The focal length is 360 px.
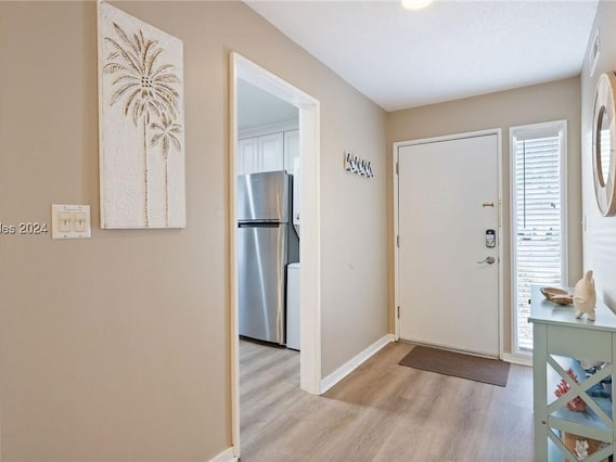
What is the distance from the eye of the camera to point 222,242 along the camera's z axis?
72.4 inches

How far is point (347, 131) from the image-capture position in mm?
3054

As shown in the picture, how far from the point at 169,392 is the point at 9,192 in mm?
993

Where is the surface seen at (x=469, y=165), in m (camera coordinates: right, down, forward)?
(1.51, -0.61, 3.36)

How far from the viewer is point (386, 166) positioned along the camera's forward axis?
12.5 ft

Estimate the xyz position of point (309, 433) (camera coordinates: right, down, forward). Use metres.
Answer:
(0.01, 1.20, 2.13)

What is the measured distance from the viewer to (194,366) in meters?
1.68

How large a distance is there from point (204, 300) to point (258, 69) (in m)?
1.32

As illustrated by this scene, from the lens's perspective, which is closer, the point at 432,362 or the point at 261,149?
the point at 432,362

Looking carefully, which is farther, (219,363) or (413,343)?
(413,343)

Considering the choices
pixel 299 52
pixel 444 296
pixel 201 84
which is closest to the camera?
pixel 201 84

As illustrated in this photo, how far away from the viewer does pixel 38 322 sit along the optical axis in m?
1.17

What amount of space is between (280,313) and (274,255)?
60cm

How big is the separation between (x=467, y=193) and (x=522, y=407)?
1.82 metres

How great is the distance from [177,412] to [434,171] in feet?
9.86

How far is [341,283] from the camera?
2.94 m

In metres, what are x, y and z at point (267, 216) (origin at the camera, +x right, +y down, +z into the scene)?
(-0.42, -0.15, 3.76)

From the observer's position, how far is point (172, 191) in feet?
5.12

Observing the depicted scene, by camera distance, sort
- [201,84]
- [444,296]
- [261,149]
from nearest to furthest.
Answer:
[201,84] → [444,296] → [261,149]

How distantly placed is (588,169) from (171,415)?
2.96 m

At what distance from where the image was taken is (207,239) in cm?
175

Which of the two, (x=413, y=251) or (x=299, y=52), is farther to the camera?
(x=413, y=251)

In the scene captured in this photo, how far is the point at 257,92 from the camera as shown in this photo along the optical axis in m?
3.15
